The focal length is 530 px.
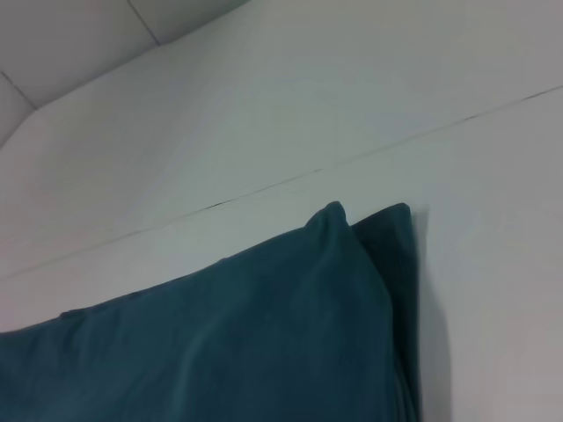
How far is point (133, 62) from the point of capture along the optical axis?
1.082 metres

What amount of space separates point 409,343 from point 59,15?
103.4 cm

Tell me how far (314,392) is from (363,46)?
434mm

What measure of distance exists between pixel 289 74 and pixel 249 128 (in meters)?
0.100

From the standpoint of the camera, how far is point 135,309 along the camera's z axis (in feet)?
1.544

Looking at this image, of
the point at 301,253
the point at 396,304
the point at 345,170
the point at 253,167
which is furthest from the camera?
the point at 253,167

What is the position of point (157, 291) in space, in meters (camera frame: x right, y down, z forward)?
(-0.114, 0.069, 0.469)

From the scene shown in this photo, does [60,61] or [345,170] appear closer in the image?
[345,170]

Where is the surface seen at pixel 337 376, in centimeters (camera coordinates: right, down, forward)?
(2.7, 8.9, 29.0)

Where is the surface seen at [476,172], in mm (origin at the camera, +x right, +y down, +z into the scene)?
(133, -28, 376)

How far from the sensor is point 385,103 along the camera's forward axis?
0.500 metres

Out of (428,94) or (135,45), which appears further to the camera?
(135,45)

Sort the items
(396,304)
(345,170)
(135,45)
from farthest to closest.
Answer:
1. (135,45)
2. (345,170)
3. (396,304)

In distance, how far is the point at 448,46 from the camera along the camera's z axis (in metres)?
0.515

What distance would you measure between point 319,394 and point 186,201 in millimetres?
325

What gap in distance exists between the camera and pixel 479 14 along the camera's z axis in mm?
524

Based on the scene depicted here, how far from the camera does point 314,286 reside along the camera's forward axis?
0.338 metres

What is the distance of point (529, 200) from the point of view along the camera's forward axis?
33.5 centimetres

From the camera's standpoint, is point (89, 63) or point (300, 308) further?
point (89, 63)

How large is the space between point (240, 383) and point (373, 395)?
90 mm

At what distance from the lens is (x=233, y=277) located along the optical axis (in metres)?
0.406

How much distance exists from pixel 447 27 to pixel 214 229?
309 mm

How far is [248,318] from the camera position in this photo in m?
0.359
